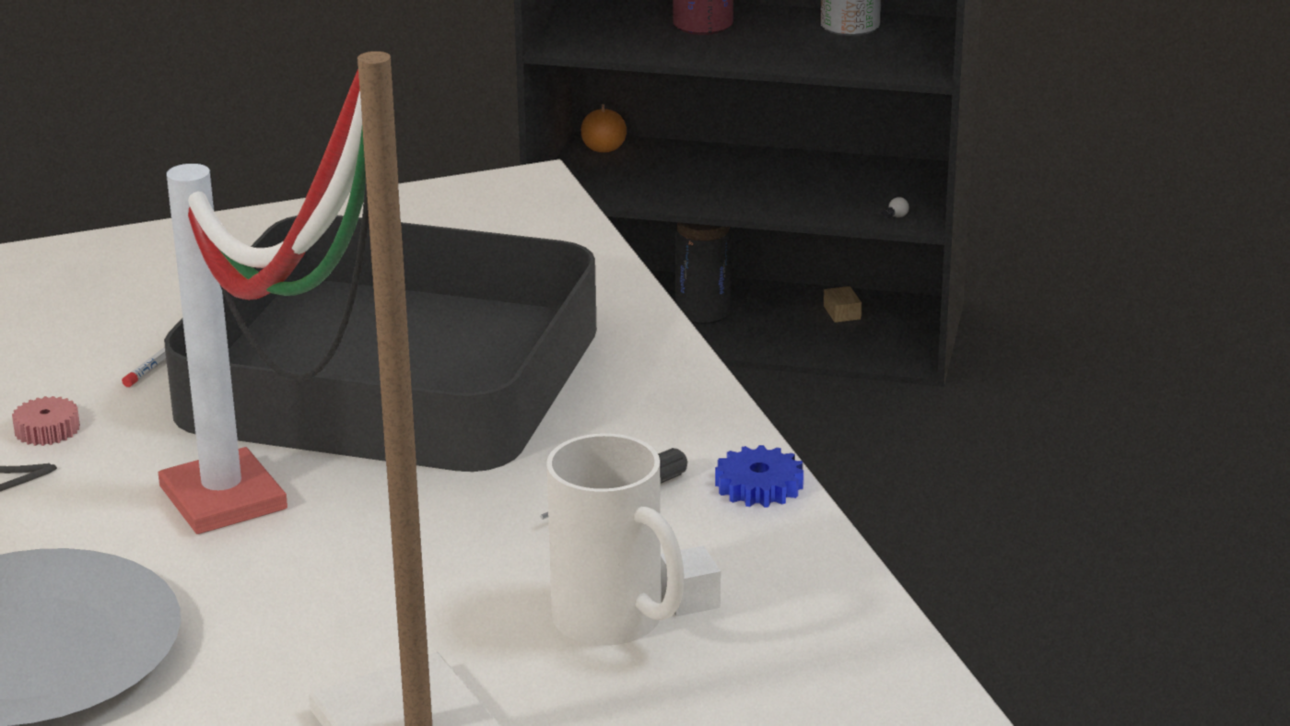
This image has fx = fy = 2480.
* **the mug seen at (609, 540) camera distance (meters):** 1.46
* **the gear seen at (45, 420) range from camera (meters):** 1.72
* **Distance (the gear seen at (45, 420), the block seen at (696, 581)) (meters):** 0.50
